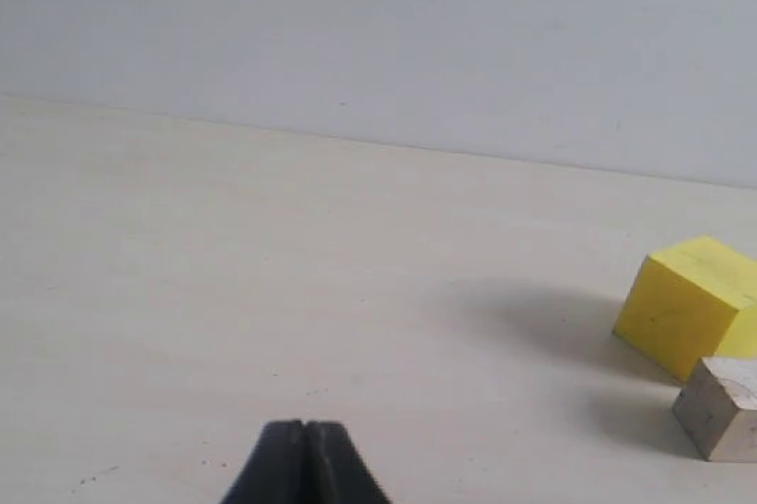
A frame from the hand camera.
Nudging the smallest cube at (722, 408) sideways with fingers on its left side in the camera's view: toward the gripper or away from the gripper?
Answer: away from the gripper
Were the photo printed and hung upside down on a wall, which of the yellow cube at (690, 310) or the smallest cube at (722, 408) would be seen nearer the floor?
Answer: the yellow cube
